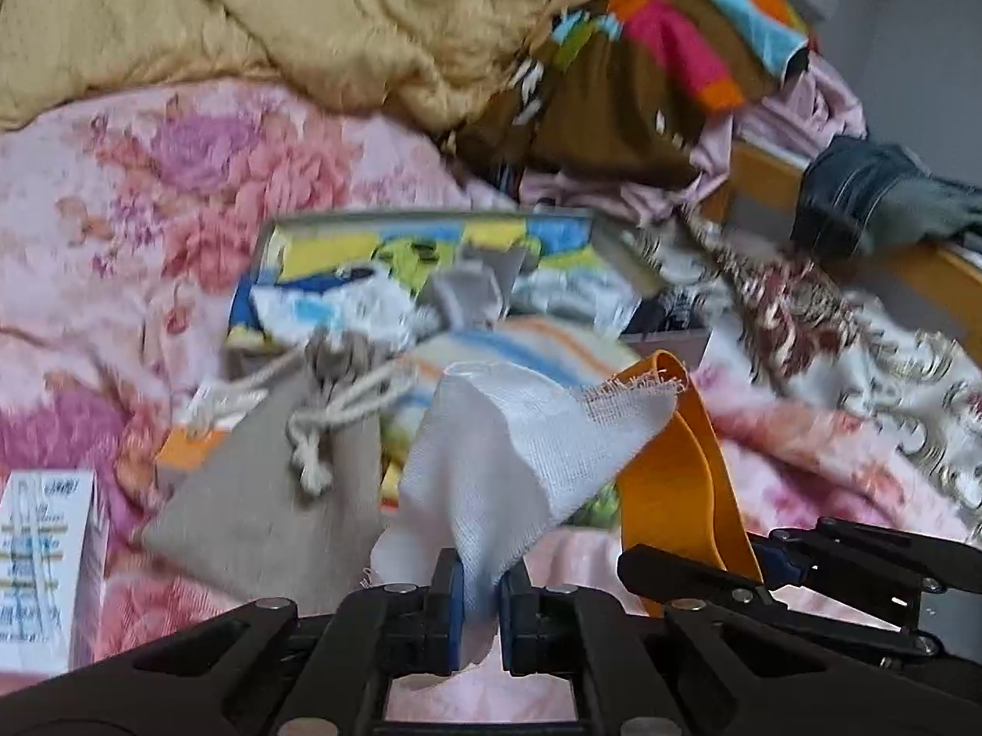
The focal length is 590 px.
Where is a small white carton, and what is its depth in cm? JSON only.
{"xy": [41, 574], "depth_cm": 19.0}
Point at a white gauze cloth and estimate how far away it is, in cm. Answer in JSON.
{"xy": [506, 464], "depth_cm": 12.9}
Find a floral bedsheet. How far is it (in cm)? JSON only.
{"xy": [45, 261], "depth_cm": 40.2}
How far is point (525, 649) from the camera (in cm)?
9.9
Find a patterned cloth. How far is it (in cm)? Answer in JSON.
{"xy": [943, 417], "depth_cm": 37.3}
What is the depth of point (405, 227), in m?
0.569
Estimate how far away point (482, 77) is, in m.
0.683
